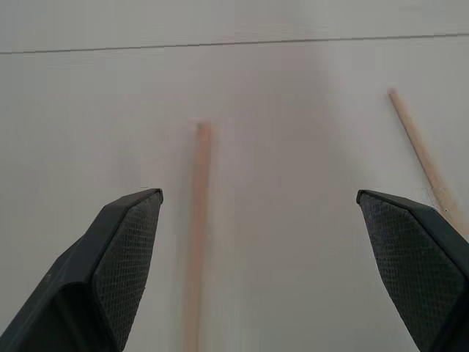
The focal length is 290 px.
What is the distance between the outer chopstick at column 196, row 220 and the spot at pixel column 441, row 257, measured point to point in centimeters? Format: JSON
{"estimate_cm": 11}
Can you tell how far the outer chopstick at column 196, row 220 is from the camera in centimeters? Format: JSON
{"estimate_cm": 15}
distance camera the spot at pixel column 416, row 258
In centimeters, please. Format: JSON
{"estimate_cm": 7}
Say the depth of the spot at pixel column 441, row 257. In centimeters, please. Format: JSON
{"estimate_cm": 6}
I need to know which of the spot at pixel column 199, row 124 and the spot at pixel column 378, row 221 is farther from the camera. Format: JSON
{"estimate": "spot at pixel column 199, row 124"}
